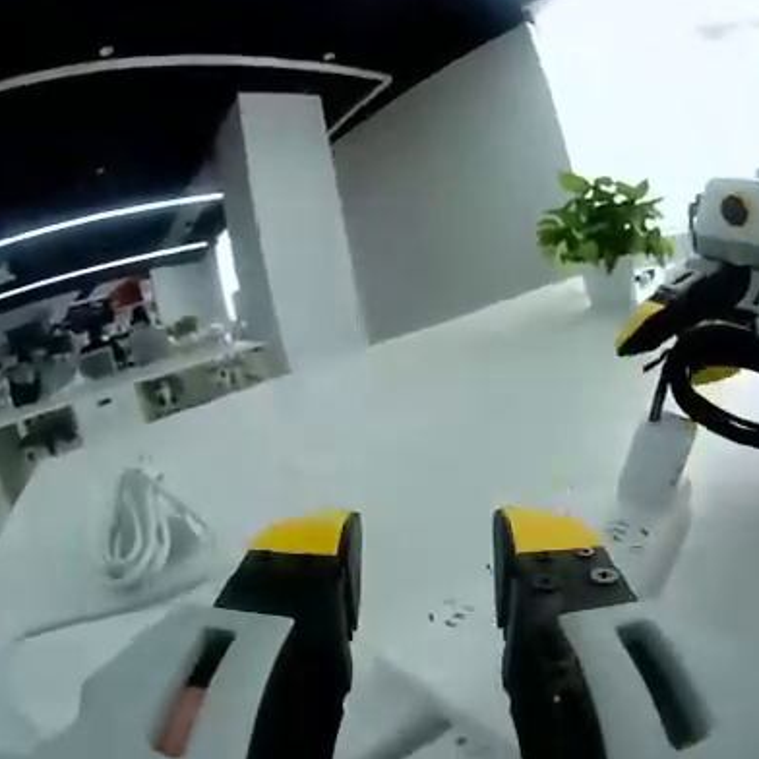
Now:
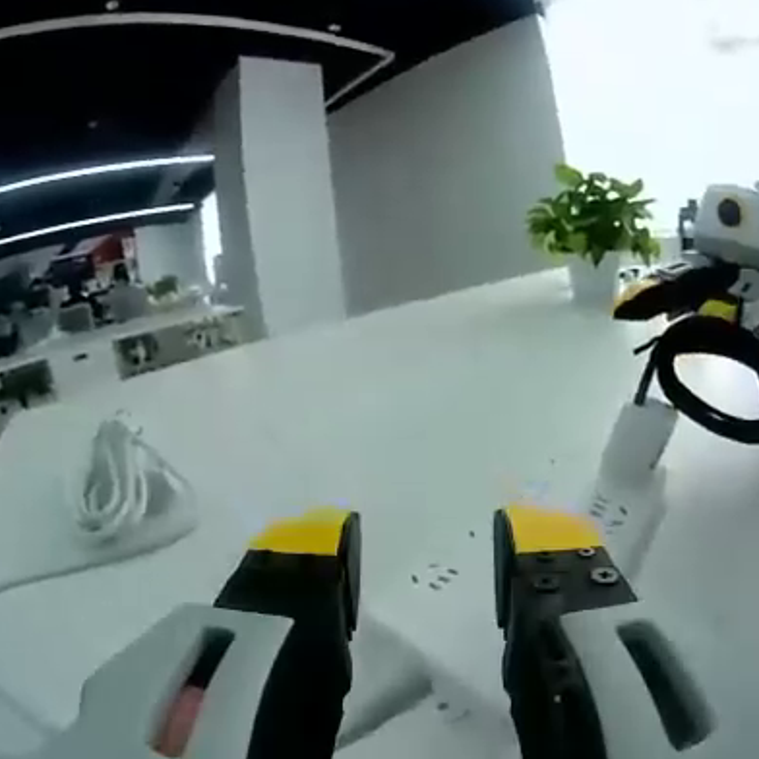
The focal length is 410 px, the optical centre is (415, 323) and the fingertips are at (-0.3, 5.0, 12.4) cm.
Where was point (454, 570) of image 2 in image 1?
[469, 606]
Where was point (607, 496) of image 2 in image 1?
[627, 520]
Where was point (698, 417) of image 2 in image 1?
[717, 427]
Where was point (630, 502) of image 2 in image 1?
[651, 524]
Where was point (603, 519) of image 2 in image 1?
[622, 544]
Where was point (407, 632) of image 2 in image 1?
[424, 670]
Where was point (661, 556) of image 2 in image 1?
[684, 577]
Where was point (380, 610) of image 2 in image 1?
[397, 650]
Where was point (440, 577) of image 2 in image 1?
[456, 615]
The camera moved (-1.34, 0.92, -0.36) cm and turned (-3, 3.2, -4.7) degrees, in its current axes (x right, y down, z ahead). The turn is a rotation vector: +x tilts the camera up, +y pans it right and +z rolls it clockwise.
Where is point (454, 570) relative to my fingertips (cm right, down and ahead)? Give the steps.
Same point in image 1: (469, 606)
Lens distortion: large, but it mostly cancels out here
Corrected for the turn = (469, 606) rotated by (3, -3.2, 4.7) degrees = (423, 577)
Shift in x = 423 - 454 = -31 px
Pixels from centre = 423 - 415 = 8 px
Depth = (focal length × move right - pixels from centre × move ahead) / shift = (410 × (-1.34) - 8 × (-0.36)) / (-31) = (-549.4 - (-2.88)) / (-31) = -546.52 / (-31) = 17.6 cm
Right of the camera ≈ 1.9 cm
Down from the camera ≈ 12.2 cm
From the fingertips = (right, down, depth) - fingertips = (1.9, 12.2, 17.6) - (-0.3, 5.0, 12.4) = (2.2, 7.2, 5.2) cm
Would the fingertips close on that exact spot? no
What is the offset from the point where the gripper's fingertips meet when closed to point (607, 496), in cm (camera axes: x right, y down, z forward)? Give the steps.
Same point in image 1: (627, 520)
Lens distortion: too large to triangulate
Depth ≈ 21.2 cm
Right of the camera ≈ 11.5 cm
Down from the camera ≈ 10.5 cm
From the fingertips = (right, down, depth) - fingertips = (11.5, 10.5, 21.2) - (-0.3, 5.0, 12.4) = (11.8, 5.5, 8.8) cm
Would the fingertips close on that exact spot? no
